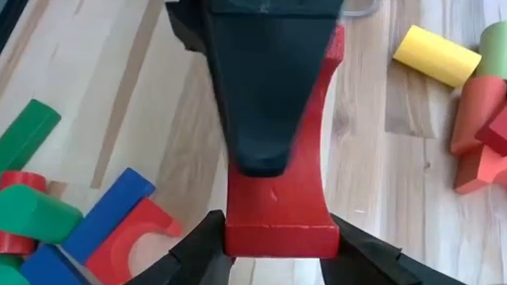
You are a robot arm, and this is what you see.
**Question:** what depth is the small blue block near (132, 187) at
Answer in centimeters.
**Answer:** Roughly 24.7 centimeters from the viewpoint.

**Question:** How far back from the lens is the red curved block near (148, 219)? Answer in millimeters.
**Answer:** The red curved block near (148, 219) sits about 224 millimeters away.

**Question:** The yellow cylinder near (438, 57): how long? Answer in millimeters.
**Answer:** My estimate is 59 millimeters.

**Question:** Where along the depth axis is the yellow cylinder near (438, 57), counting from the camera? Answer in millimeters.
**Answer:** It's roughly 265 millimeters from the lens.

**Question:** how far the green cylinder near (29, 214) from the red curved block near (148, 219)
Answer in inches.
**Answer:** My estimate is 2.8 inches.

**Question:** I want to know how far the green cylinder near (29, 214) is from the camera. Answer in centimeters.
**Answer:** 19.7 centimeters.

